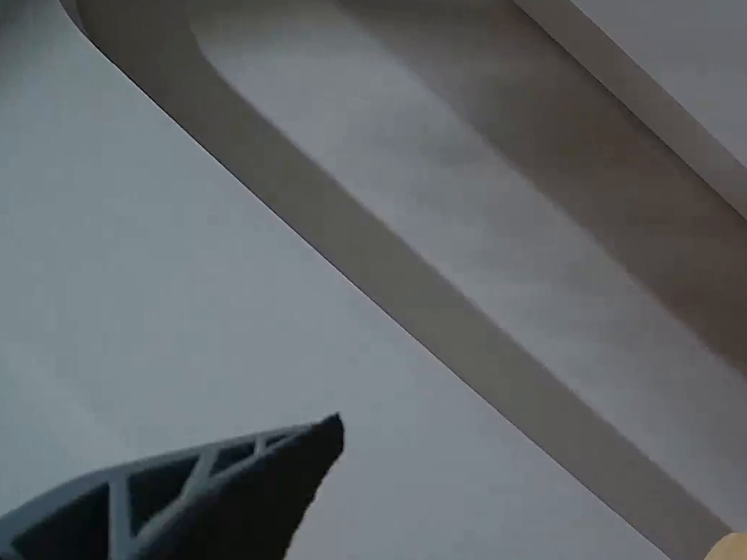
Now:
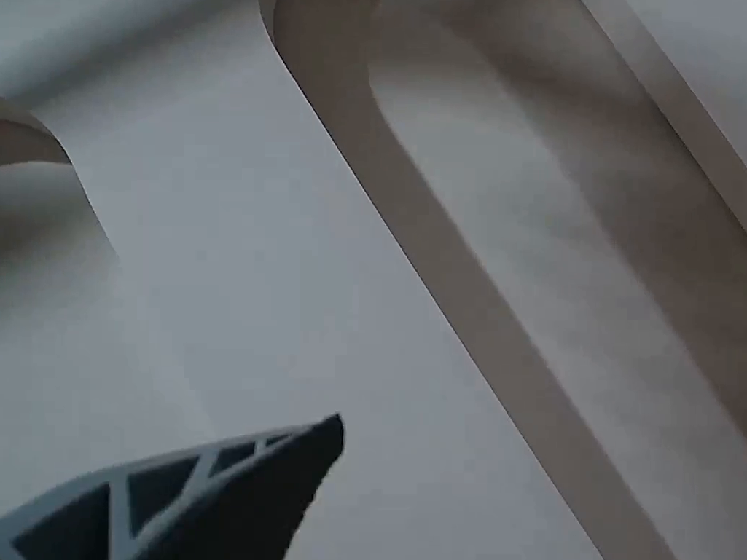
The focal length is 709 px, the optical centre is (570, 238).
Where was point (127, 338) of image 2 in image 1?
[20, 387]
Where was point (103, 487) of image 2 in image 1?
on the gripper
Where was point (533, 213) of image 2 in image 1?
[412, 144]
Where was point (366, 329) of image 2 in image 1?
[267, 312]
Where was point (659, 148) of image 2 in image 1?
[527, 46]
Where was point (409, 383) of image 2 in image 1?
[328, 355]
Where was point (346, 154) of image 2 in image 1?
[194, 130]
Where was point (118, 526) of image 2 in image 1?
on the gripper
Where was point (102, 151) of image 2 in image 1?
out of view
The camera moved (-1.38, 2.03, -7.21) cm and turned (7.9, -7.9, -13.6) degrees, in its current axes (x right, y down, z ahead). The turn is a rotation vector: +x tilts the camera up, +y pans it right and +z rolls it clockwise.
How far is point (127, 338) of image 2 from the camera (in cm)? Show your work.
In image 1: (20, 387)
Lens distortion: too large to triangulate
Depth ≈ 147.6 cm
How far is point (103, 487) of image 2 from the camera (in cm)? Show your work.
In image 1: it moves with the camera, so can't triangulate
Depth ≈ 7.5 cm
